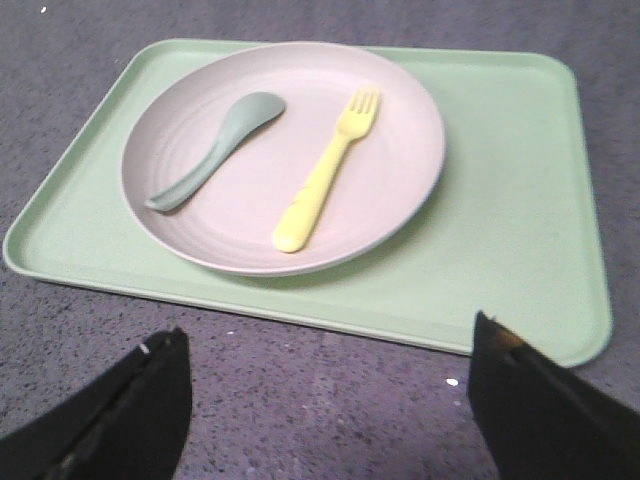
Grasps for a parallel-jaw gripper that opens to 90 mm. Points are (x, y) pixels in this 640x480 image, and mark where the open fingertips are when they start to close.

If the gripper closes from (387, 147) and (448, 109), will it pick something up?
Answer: No

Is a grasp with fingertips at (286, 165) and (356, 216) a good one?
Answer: Yes

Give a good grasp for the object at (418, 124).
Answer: [[300, 170], [357, 168]]

